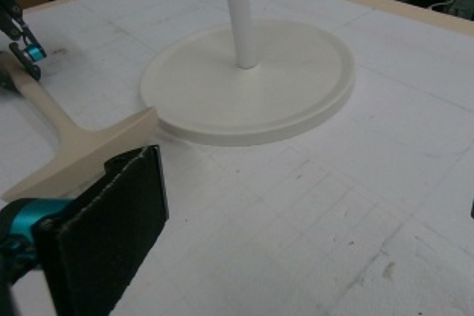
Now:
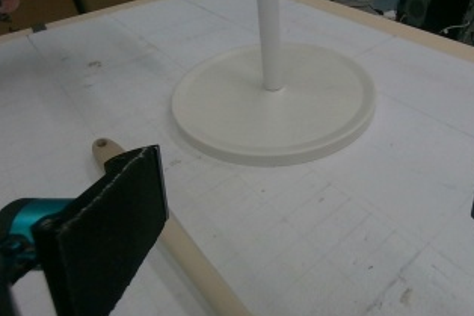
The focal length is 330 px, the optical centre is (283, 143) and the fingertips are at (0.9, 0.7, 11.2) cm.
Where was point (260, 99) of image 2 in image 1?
[234, 77]
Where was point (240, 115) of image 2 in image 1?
[213, 95]
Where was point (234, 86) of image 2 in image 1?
[206, 66]
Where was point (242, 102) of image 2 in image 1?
[214, 81]
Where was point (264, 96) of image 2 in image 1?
[238, 74]
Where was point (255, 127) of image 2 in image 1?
[229, 106]
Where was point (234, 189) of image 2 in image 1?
[207, 171]
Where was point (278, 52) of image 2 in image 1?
[250, 29]
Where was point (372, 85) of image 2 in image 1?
[351, 58]
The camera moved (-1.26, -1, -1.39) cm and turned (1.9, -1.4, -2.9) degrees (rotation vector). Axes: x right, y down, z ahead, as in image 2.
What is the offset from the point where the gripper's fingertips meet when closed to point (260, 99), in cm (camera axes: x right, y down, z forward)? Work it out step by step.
In image 1: (234, 77)
Lens distortion: small
With the camera's turn undone = (234, 77) rotated by (-1.9, 1.4, 2.9) degrees = (246, 86)
Parallax in x = 246 - 260 = -14 px
Pixels from centre = 246 - 283 = -37 px
Depth = (focal length × move right - pixels from centre × move ahead) / parallax = (330 × (-1.26) - (-37) × (-1.39)) / (-14) = (-415.8 - 51.43) / (-14) = -467.23 / (-14) = 33.4 cm
Right of the camera = (x - centre x) × depth / focal length = (260 - 283) × 33.4 / 330 = -2.3 cm
Down from the camera = (y - centre y) × depth / focal length = (99 - 143) × 33.4 / 330 = -4.5 cm
From the fingertips = (right, down, depth) - fingertips = (-2.3, -4.5, 33.4) - (0.9, 0.7, 11.2) = (-3.2, -5.2, 22.2) cm
Is that point where the fingertips would close? no
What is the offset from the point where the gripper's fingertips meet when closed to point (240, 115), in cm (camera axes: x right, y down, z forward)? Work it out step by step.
In image 1: (213, 95)
Lens distortion: small
With the camera's turn undone = (213, 95) rotated by (-1.9, 1.4, 2.9) degrees = (224, 103)
Parallax in x = 224 - 240 = -16 px
Pixels from centre = 224 - 283 = -59 px
Depth = (focal length × move right - pixels from centre × move ahead) / parallax = (330 × (-1.26) - (-59) × (-1.39)) / (-16) = (-415.8 - 82.01) / (-16) = -497.81 / (-16) = 31.1 cm
Right of the camera = (x - centre x) × depth / focal length = (240 - 283) × 31.1 / 330 = -4.1 cm
Down from the camera = (y - centre y) × depth / focal length = (115 - 143) × 31.1 / 330 = -2.6 cm
From the fingertips = (right, down, depth) - fingertips = (-4.1, -2.6, 31.1) - (0.9, 0.7, 11.2) = (-5.0, -3.3, 19.9) cm
Is that point where the fingertips would close? no
